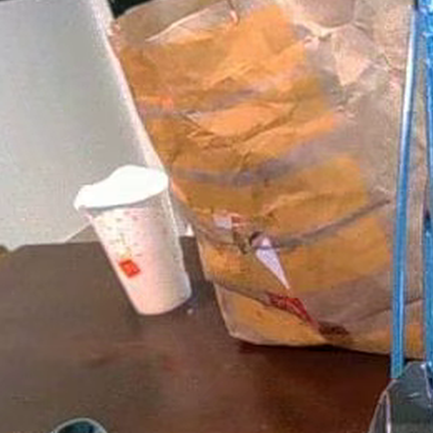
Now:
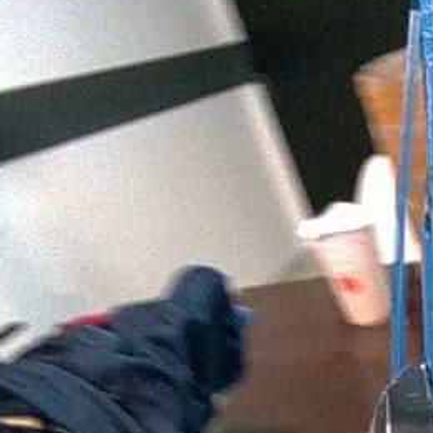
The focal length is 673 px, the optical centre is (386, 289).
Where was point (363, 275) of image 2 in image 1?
[145, 258]
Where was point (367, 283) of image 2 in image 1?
[149, 268]
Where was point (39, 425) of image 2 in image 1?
out of view
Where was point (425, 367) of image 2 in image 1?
on the gripper
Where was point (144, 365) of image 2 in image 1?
out of view
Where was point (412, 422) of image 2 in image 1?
on the gripper
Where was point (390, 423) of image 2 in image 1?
on the gripper
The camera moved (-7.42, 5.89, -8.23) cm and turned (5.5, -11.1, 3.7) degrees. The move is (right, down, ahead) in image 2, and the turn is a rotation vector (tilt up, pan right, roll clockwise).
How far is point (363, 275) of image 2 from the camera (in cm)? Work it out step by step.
Same point in image 1: (145, 258)
Lens distortion: small
With the camera's turn undone = (145, 258) rotated by (-5.5, 11.1, -3.7) degrees = (285, 334)
Shift in x = 285 - 363 = -78 px
Pixels from centre = 285 - 386 = -101 px
Depth = (focal length * move right - pixels from centre * move ahead) / shift = (673 * (-7.42) - (-101) * (-8.23)) / (-78) = (-4993.66 - 831.23) / (-78) = -5824.89 / (-78) = 74.7 cm
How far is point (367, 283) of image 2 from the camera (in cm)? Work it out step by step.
Same point in image 1: (149, 268)
Lens distortion: small
With the camera's turn undone = (149, 268) rotated by (-5.5, 11.1, -3.7) degrees = (289, 343)
Shift in x = 289 - 367 = -78 px
Pixels from centre = 289 - 386 = -97 px
Depth = (focal length * move right - pixels from centre * move ahead) / shift = (673 * (-7.42) - (-97) * (-8.23)) / (-78) = (-4993.66 - 798.31) / (-78) = -5791.97 / (-78) = 74.3 cm
